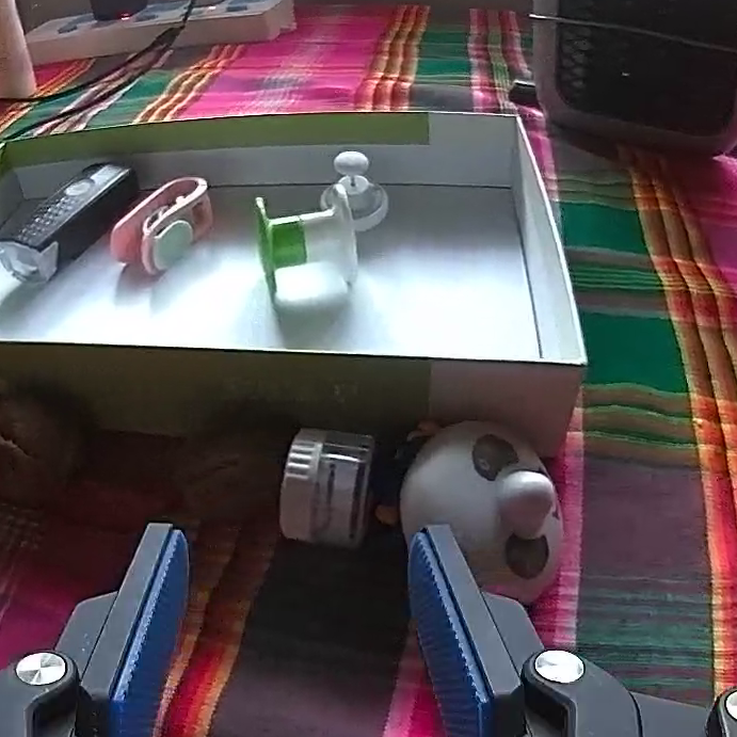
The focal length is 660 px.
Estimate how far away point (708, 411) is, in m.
0.170
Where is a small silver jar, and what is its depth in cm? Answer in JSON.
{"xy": [324, 486], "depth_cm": 14.2}
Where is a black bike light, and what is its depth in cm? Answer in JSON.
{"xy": [60, 223], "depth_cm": 23.8}
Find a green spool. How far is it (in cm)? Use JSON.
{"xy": [299, 249], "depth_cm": 21.1}
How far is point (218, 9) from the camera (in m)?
0.468
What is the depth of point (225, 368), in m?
0.160
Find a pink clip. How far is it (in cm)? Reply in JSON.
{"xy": [161, 223], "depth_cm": 23.8}
